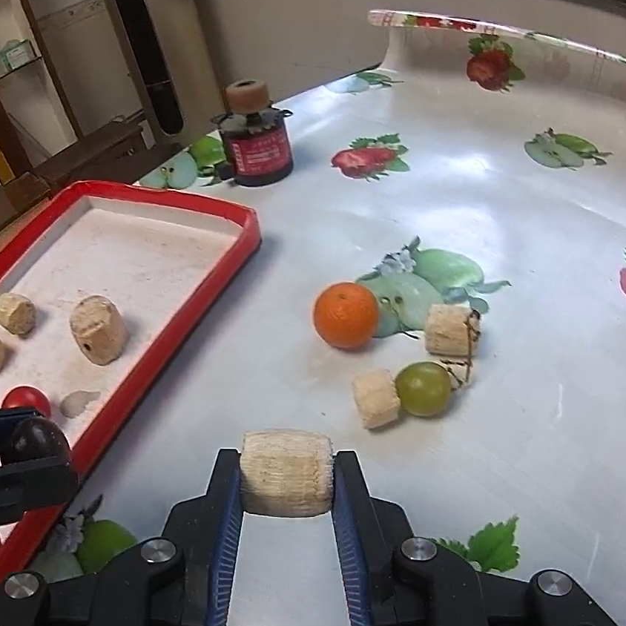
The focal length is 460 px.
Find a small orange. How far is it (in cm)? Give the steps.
Pixel: (343, 309)
Edges: (346, 282), (346, 348)
Apparent size = 348 - 282 = 66 px
Physical size ~ 3.5 cm
Depth = focal length * physical size / apparent size = 460 * 3.5 / 66 = 24.4 cm
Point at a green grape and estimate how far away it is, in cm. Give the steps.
Pixel: (426, 386)
Edges: (423, 362), (423, 416)
Apparent size = 416 - 362 = 54 px
Physical size ~ 2.5 cm
Depth = focal length * physical size / apparent size = 460 * 2.5 / 54 = 21.3 cm
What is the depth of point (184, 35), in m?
1.572
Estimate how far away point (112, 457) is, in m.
0.236
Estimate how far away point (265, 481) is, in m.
0.113
